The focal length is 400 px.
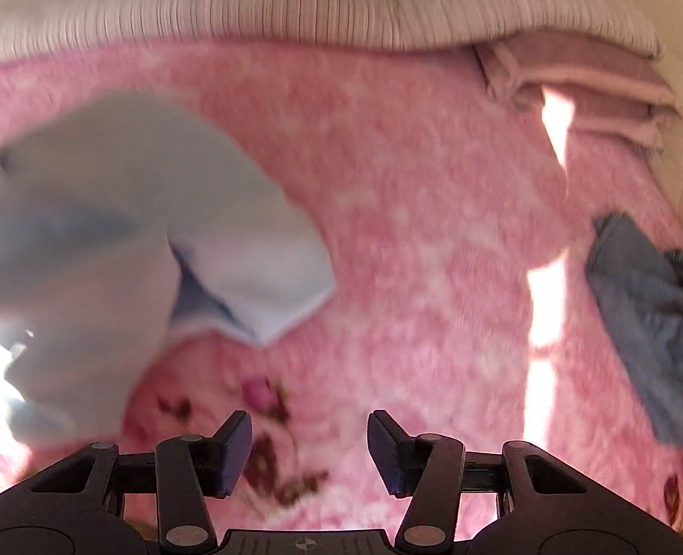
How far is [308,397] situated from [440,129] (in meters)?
0.45

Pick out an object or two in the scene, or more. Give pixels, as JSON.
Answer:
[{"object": "grey-blue garment", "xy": [669, 321]}, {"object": "blue garment", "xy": [90, 262]}]

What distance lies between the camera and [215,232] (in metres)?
0.31

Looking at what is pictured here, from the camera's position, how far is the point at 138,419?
0.28m

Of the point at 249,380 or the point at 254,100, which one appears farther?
the point at 254,100

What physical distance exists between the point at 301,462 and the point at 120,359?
16.9cm

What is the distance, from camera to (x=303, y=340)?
0.34 metres

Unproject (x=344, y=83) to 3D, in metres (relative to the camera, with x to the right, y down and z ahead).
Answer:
(0.010, -0.313, 0.596)

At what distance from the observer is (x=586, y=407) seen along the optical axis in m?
0.36

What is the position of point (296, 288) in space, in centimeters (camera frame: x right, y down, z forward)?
(-3.8, 0.9, 34.6)

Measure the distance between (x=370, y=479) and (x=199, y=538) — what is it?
267 millimetres

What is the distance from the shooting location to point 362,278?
0.40m

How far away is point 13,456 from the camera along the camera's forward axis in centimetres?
22.7

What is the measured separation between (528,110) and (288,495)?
0.75m

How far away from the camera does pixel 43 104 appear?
18.92 inches

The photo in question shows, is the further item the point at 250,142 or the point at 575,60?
the point at 575,60

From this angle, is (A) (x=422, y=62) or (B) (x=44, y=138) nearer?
(B) (x=44, y=138)

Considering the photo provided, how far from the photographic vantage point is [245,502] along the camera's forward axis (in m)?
0.26
